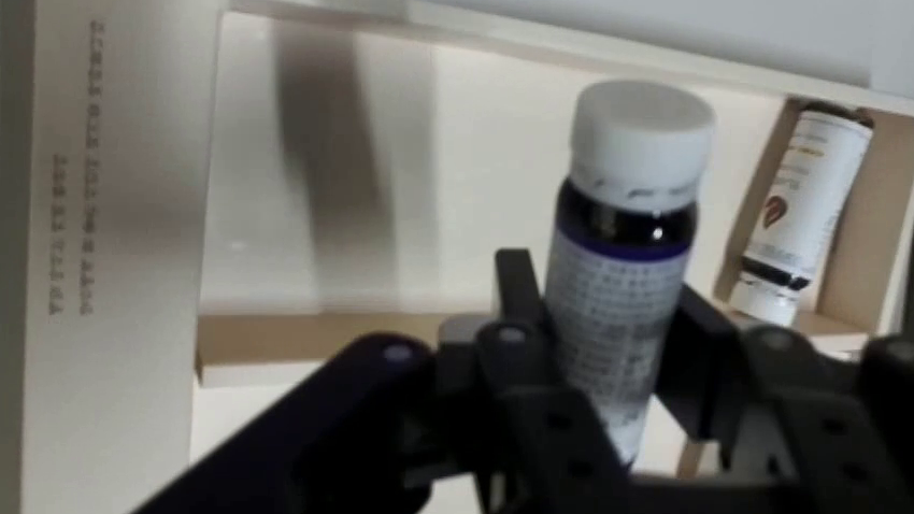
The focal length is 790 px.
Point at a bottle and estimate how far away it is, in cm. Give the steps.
Location: (641, 122)
Opposite edges: (550, 255), (682, 282)
Size in pixels = sqrt((682 - 550)^2 + (282 - 255)^2) = 135 px
Physical size ≈ 2.2 cm
Depth = focal length * physical size / size in pixels = 790 * 2.2 / 135 = 12.9 cm
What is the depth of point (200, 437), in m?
0.203
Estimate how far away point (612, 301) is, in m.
0.130
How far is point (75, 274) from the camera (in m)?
0.164
